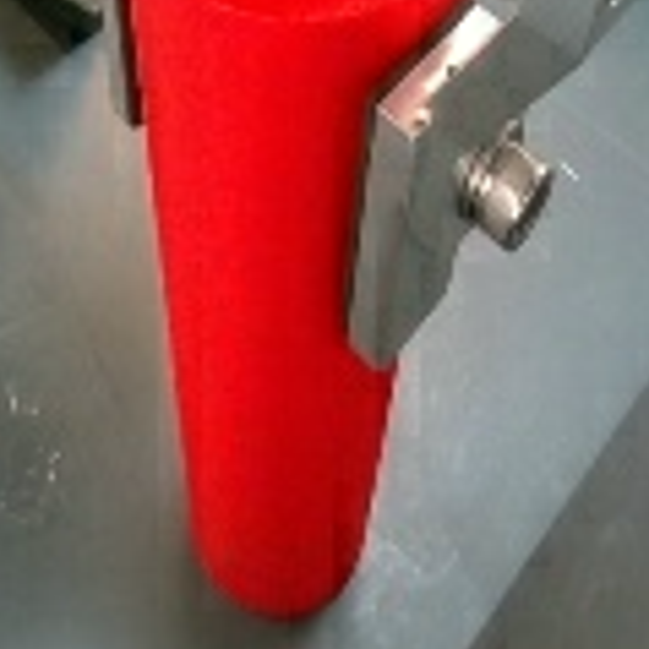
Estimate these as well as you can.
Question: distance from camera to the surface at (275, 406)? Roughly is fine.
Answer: 0.17 metres from the camera.

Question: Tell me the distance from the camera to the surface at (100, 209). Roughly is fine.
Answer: Its depth is about 0.28 metres.

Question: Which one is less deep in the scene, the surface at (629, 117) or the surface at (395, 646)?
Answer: It's the surface at (395, 646).

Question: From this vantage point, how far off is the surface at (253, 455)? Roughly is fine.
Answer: About 0.18 metres.

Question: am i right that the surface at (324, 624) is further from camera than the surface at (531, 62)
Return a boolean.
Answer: True

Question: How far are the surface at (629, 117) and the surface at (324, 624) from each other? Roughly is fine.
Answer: Roughly 0.18 metres in a straight line.

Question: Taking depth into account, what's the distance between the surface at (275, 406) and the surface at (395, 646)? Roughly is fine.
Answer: Just about 0.08 metres.

